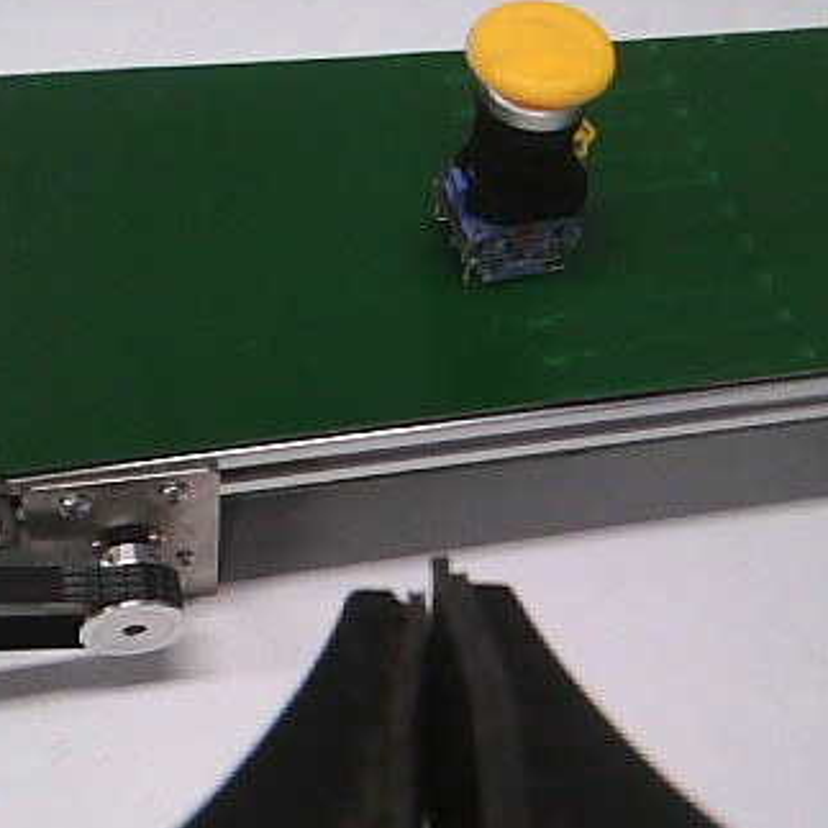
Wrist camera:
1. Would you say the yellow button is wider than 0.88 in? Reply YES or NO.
YES
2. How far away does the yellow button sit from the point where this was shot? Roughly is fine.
12 in
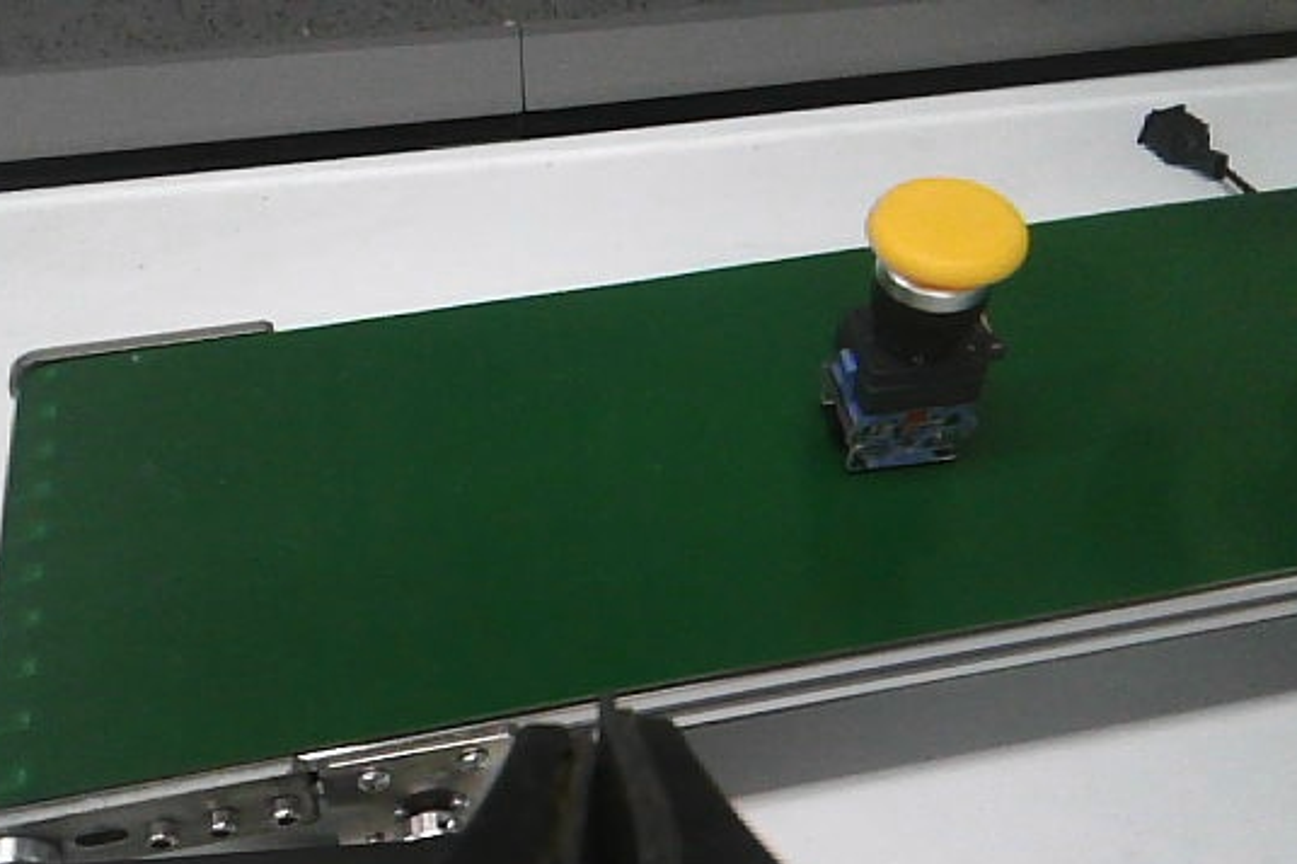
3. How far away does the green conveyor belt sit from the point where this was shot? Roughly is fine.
13 in
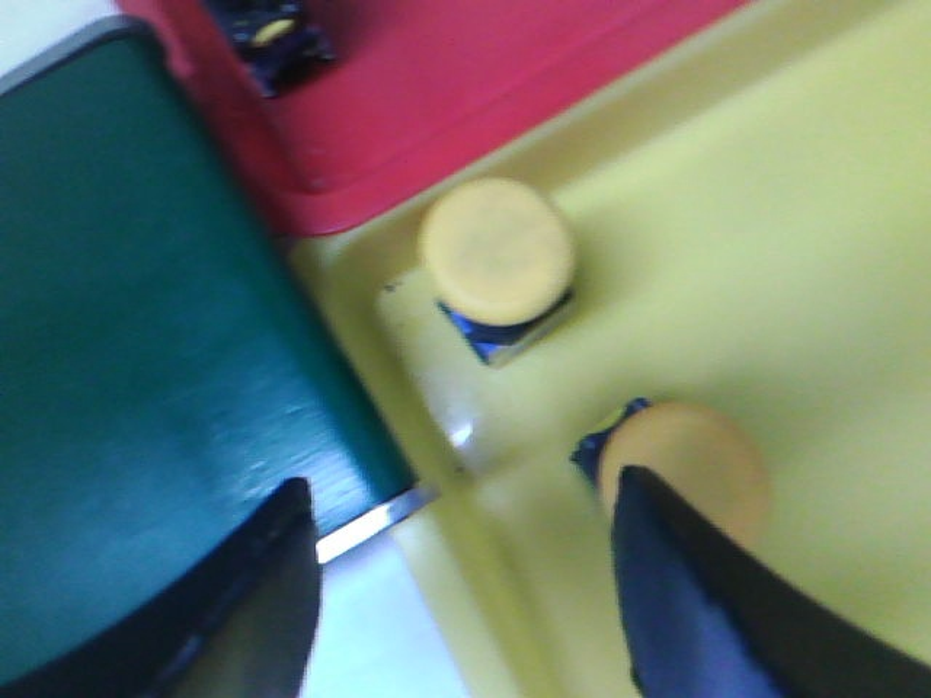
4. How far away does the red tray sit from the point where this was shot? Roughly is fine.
11 in
